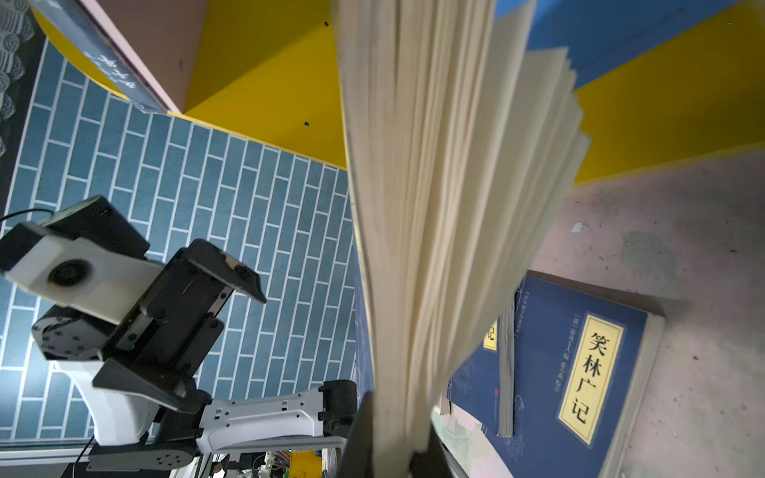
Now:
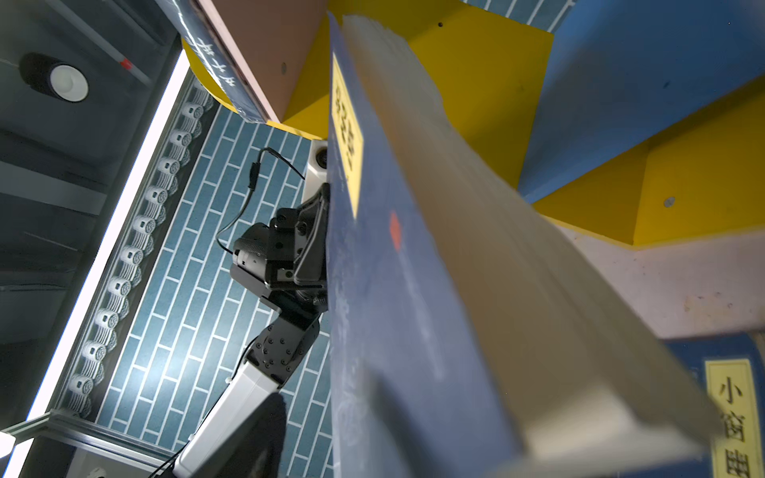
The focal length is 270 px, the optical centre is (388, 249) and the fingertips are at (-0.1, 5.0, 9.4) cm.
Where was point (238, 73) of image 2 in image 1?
[140, 78]
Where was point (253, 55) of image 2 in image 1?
[153, 61]
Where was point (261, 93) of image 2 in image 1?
[161, 91]
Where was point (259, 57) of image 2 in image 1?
[158, 61]
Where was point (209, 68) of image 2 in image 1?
[106, 73]
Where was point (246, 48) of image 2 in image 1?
[146, 56]
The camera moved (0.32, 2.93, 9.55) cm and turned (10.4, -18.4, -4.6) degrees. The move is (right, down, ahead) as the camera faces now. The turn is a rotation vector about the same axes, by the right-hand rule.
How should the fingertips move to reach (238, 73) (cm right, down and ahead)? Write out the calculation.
In image 1: (140, 78)
Lens distortion: small
Corrected for the turn = (140, 78) rotated by (-10.4, 18.4, 4.6) degrees = (288, 152)
Shift in y = 152 - 73 = 79 px
Pixels from centre = 152 - 249 = -97 px
Depth = (focal length · move down - pixels from centre · move ahead) / shift = (270 · 2.93 - (-97) · 9.55) / 79 = (791.1 - (-926.35)) / 79 = 1717.45 / 79 = 21.7 cm
Right of the camera ≈ -12.0 cm
Down from the camera ≈ -13.2 cm
Offset = (right, down, depth) - fingertips = (-12.0, -13.2, 21.7) - (-0.1, 5.0, 9.4) = (-11.9, -18.2, 12.3) cm
Between the fingers? no
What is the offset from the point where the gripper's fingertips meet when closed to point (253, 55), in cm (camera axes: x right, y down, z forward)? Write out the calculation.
In image 1: (153, 61)
Lens distortion: small
Corrected for the turn = (153, 61) rotated by (-10.4, 18.4, 4.6) degrees = (298, 140)
Shift in y = 140 - 55 = 85 px
Pixels from centre = 140 - 249 = -109 px
Depth = (focal length · move down - pixels from centre · move ahead) / shift = (270 · 2.93 - (-109) · 9.55) / 85 = (791.1 - (-1040.95)) / 85 = 1832.05 / 85 = 21.6 cm
Right of the camera ≈ -10.9 cm
Down from the camera ≈ -14.6 cm
Offset = (right, down, depth) - fingertips = (-10.9, -14.6, 21.6) - (-0.1, 5.0, 9.4) = (-10.8, -19.6, 12.2) cm
Between the fingers? no
